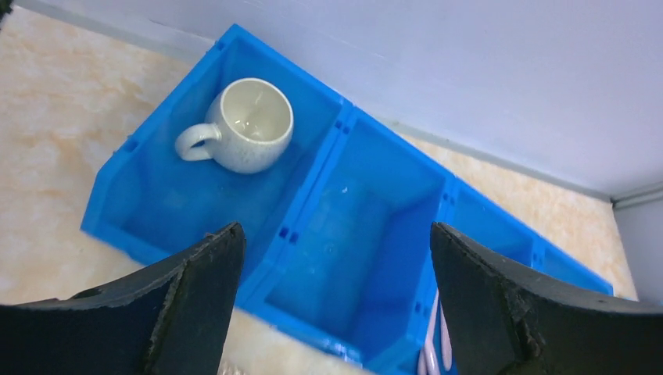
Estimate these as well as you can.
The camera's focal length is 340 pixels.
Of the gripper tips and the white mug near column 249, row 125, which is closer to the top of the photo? The white mug near column 249, row 125.
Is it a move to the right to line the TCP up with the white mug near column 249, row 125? No.
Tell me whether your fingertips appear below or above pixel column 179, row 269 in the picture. Above.
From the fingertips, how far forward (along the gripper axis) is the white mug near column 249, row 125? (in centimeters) 23.8
